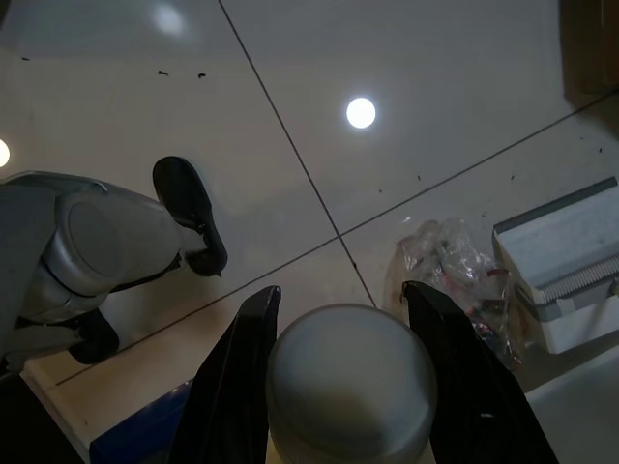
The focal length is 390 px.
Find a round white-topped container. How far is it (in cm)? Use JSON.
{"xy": [350, 382], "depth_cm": 7.8}
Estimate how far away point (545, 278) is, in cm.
56.2
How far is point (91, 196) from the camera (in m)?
0.265
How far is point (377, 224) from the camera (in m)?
0.588
